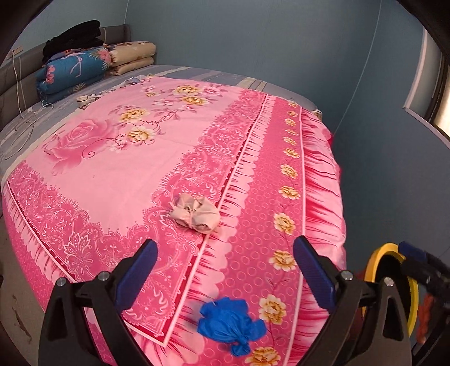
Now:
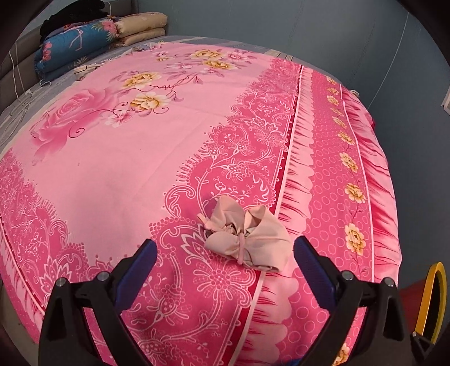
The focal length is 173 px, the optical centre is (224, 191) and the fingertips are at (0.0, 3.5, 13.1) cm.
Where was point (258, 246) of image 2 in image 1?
[198, 215]
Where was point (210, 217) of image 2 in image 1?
[177, 205]
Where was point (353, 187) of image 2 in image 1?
[287, 188]
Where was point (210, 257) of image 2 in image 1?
[176, 227]
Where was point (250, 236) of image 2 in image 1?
[195, 211]
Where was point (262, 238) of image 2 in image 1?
[201, 212]
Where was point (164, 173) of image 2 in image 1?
[151, 183]
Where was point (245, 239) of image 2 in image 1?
[193, 213]
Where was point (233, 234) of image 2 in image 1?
[187, 212]
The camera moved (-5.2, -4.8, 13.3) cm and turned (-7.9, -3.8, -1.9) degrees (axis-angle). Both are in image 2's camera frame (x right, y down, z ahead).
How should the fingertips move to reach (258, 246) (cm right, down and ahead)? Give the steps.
Same point in image 1: (198, 215)
Lens distortion: small
With the camera's turn undone = (198, 215) rotated by (7.9, 3.8, 1.9) degrees = (209, 190)
Shift in y = 190 - 246 = -56 px
Pixels from centre = 190 - 191 = -1 px
Depth = (focal length × move down - pixels from centre × move ahead) / shift = (173 × (-4.8) - (-1) × 13.3) / (-56) = (-830.4 - (-13.3)) / (-56) = -817.1 / (-56) = 14.6 cm
Right of the camera ≈ 2.9 cm
Down from the camera ≈ 4.9 cm
Offset = (right, down, depth) - fingertips = (2.9, 4.9, 14.6) - (0.0, 3.5, 13.1) = (2.9, 1.4, 1.5) cm
Between the fingers? maybe
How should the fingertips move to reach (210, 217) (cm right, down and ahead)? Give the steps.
Same point in image 1: (177, 205)
Lens distortion: small
With the camera's turn undone = (177, 205) rotated by (7.9, 3.8, 1.9) degrees = (189, 180)
Shift in y = 180 - 217 = -37 px
Pixels from centre = 180 - 191 = -11 px
Depth = (focal length × move down - pixels from centre × move ahead) / shift = (173 × (-4.8) - (-11) × 13.3) / (-37) = (-830.4 - (-146.3)) / (-37) = -684.1 / (-37) = 18.5 cm
Right of the camera = (x - centre x) × depth / focal length = (210 - 224) × 18.5 / 173 = -1.5 cm
Down from the camera = (y - centre y) × depth / focal length = (217 - 191) × 18.5 / 173 = 2.8 cm
Offset = (right, down, depth) - fingertips = (-1.5, 2.8, 18.5) - (0.0, 3.5, 13.1) = (-1.5, -0.7, 5.4) cm
Between the fingers? no
